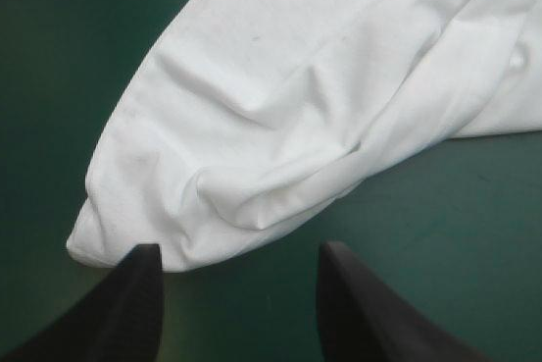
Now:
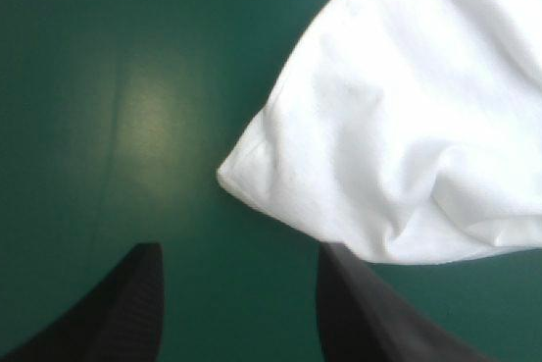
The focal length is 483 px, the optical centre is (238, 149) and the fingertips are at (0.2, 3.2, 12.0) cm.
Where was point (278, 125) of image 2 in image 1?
[95, 195]
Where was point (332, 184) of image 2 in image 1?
[148, 227]
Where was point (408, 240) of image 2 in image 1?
[203, 245]
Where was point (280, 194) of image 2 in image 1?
[110, 245]
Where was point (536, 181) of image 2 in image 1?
[261, 174]
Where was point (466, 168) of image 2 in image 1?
[212, 179]
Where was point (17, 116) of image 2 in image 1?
out of view
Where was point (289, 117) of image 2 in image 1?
[102, 188]
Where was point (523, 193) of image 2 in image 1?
[250, 183]
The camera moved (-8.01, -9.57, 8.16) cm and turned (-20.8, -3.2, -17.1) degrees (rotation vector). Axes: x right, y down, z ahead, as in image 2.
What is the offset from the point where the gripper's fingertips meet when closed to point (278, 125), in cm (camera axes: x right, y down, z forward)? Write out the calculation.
Same point in image 1: (95, 195)
Lens distortion: small
Corrected for the turn = (95, 195) rotated by (20.8, 3.2, 17.1) degrees = (137, -23)
Shift in y = -23 − 125 = -148 px
Pixels from centre = -23 − 149 = -172 px
Depth = (focal length × move down − pixels from centre × move ahead) / shift = (483 × (-9.57) − (-172) × 8.16) / (-148) = (-4622.31 − (-1403.52)) / (-148) = -3218.79 / (-148) = 21.7 cm
Right of the camera = (x − centre x) × depth / focal length = (278 − 238) × 21.7 / 483 = 1.8 cm
Down from the camera = (y − centre y) × depth / focal length = (125 − 149) × 21.7 / 483 = -1.1 cm
From the fingertips = (right, down, depth) − fingertips = (1.8, -1.1, 21.7) − (0.2, 3.2, 12.0) = (1.6, -4.3, 9.7) cm
Would the fingertips close on that exact spot? no
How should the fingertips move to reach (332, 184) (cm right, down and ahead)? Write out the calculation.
Same point in image 1: (148, 227)
Lens distortion: small
Corrected for the turn = (148, 227) rotated by (20.8, 3.2, 17.1) degrees = (182, 26)
Shift in y = 26 − 184 = -158 px
Pixels from centre = 26 − 149 = -123 px
Depth = (focal length × move down − pixels from centre × move ahead) / shift = (483 × (-9.57) − (-123) × 8.16) / (-158) = (-4622.31 − (-1003.68)) / (-158) = -3618.63 / (-158) = 22.9 cm
Right of the camera = (x − centre x) × depth / focal length = (332 − 238) × 22.9 / 483 = 4.5 cm
Down from the camera = (y − centre y) × depth / focal length = (184 − 149) × 22.9 / 483 = 1.7 cm
From the fingertips = (right, down, depth) − fingertips = (4.5, 1.7, 22.9) − (0.2, 3.2, 12.0) = (4.3, -1.5, 10.9) cm
Would the fingertips close on that exact spot? no
